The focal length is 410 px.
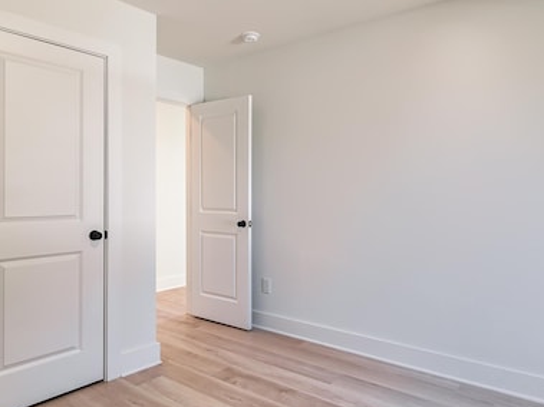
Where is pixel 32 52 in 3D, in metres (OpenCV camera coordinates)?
(-1.36, -0.87, 2.42)

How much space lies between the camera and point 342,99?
3.21 m

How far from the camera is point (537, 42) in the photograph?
2.32 meters

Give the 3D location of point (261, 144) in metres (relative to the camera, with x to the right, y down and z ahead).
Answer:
(-0.08, -0.55, 3.78)

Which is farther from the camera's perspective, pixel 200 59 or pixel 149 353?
pixel 200 59

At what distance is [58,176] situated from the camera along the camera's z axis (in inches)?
99.9

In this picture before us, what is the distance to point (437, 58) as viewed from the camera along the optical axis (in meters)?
2.71

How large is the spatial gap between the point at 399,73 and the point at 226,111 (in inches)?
65.1

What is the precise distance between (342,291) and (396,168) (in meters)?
1.08

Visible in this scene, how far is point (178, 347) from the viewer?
131 inches

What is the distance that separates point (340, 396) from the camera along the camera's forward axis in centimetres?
247

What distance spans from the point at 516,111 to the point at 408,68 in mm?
793

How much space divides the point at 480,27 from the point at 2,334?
3.37m

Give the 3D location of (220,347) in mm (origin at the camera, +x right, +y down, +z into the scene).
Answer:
(-402, 1159, 3312)

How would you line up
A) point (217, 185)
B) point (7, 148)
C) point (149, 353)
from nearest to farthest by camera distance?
1. point (7, 148)
2. point (149, 353)
3. point (217, 185)

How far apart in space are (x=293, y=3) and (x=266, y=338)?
2.65 metres

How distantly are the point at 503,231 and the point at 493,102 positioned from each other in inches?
32.4

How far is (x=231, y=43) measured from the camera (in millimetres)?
3535

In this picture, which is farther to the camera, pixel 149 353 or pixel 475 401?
pixel 149 353

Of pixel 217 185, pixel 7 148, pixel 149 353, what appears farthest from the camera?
pixel 217 185

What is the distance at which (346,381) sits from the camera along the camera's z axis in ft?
8.75

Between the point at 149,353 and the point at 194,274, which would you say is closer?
the point at 149,353

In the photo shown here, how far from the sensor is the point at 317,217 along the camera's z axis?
134 inches
